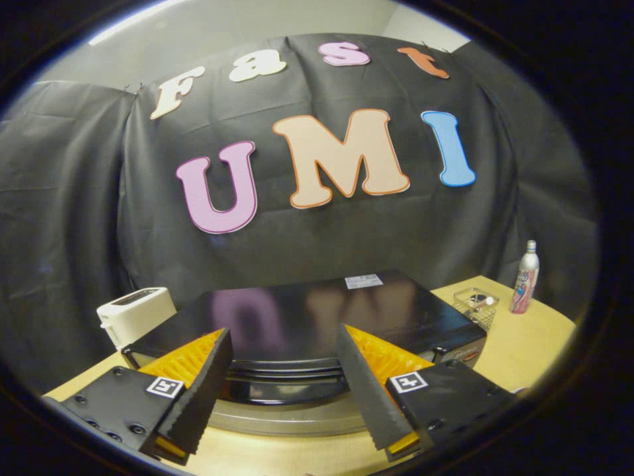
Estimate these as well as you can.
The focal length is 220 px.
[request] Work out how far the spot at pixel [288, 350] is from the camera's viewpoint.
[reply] Approximately 6.2 in
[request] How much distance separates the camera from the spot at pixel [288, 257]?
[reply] Approximately 24.1 in
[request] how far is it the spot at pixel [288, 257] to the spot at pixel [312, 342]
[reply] Approximately 17.9 in
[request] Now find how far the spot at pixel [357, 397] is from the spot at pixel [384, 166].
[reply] Approximately 24.1 in
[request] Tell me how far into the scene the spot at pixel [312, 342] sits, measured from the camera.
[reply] Approximately 6.5 in
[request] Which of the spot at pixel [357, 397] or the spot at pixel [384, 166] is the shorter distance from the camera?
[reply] The spot at pixel [357, 397]
